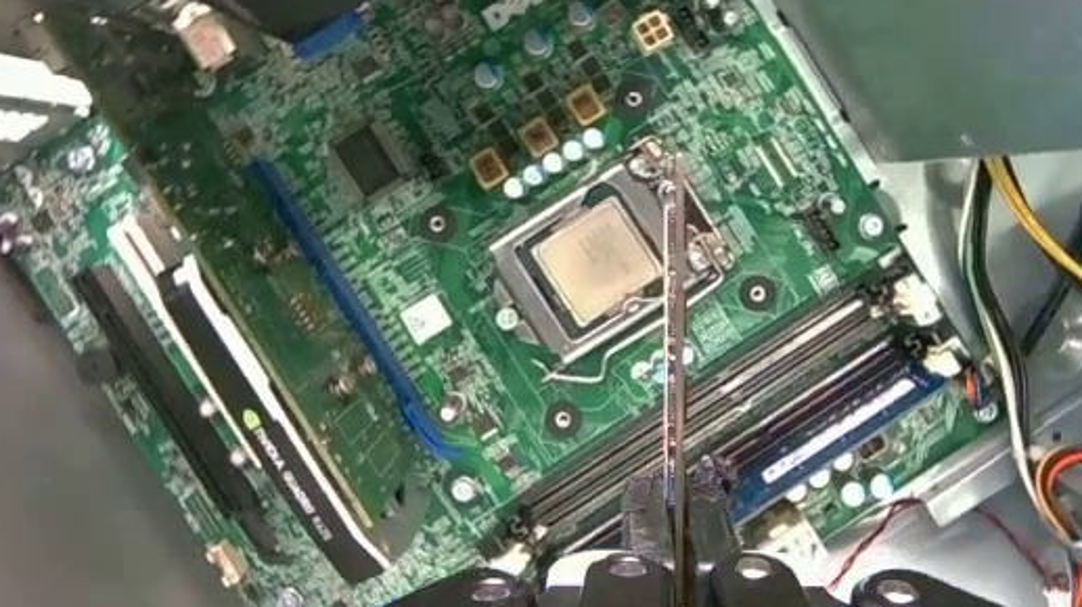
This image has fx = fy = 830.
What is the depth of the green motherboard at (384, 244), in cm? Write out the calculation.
Real size ~ 24.4 cm
Edges: (107, 387), (779, 42)
Apparent size = sqrt((779 - 107)**2 + (387 - 42)**2) = 755 px
Depth = focal length * real size / apparent size = 830 * 24.4 / 755 = 26.8 cm
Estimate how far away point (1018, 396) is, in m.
0.27
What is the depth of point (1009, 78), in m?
0.17
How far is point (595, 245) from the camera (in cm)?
26.4
